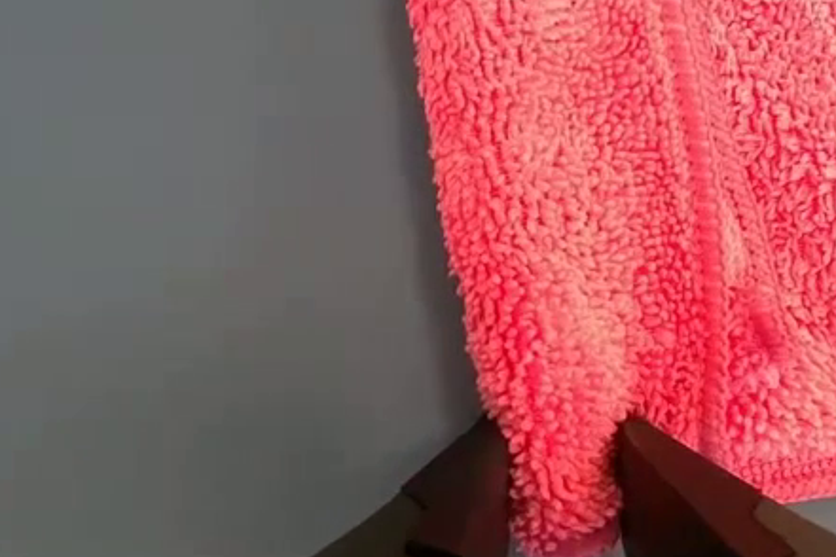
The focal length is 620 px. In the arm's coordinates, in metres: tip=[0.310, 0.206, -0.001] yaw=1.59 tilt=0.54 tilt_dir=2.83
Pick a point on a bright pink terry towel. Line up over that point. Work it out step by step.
Bright pink terry towel: pixel (772, 180)
Where the gripper would land: (556, 442)
Offset right in the image ≈ 0.043 m
Offset up in the image ≈ 0.051 m
Image right, in the arm's axes = (cos(yaw), sin(yaw)) = (cos(1.59), sin(1.59)) = (-0.019, 1.000)
Image up, in the arm's axes = (-sin(yaw), cos(yaw)) = (-1.000, -0.019)
Move = offset right × image right + offset up × image up = 0.043 × (-0.019, 1.000) + 0.051 × (-1.000, -0.019) = (-0.052, 0.042) m
Goal = tip + move = (0.310, 0.206) + (-0.052, 0.042) = (0.258, 0.248) m
Length of the move = √((-0.052)² + 0.042²) = 0.067 m
Lined up before the move (within 0.02 m)? 0.067 ≥ 0.02, so no
